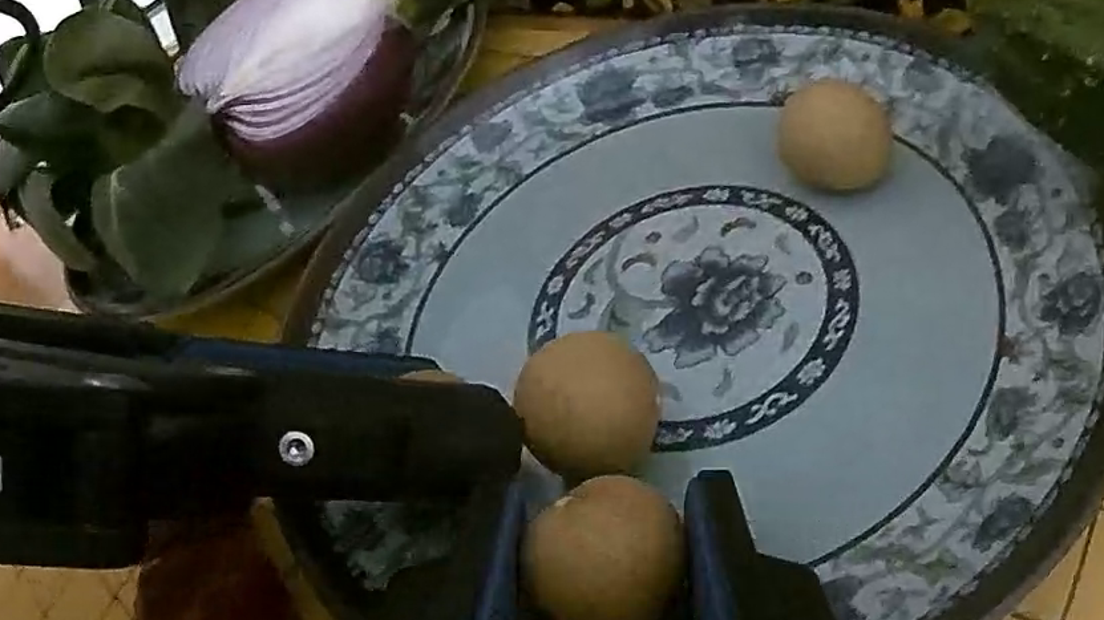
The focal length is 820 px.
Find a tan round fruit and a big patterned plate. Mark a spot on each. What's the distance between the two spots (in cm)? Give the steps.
Tan round fruit: pixel (603, 548), depth ≈ 10.7 cm
Big patterned plate: pixel (913, 369), depth ≈ 13.7 cm
Gap in the image plane ≈ 5.8 cm
Depth gap = 13.7 - 10.7 = 3.0 cm
Distance = sqrt(gap in the image plane^2 + depth gap^2) = sqrt(5.8^2 + 3.0^2) = 6.5 cm
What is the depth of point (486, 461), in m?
0.121
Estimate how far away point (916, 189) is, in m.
0.163
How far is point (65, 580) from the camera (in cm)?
17.7
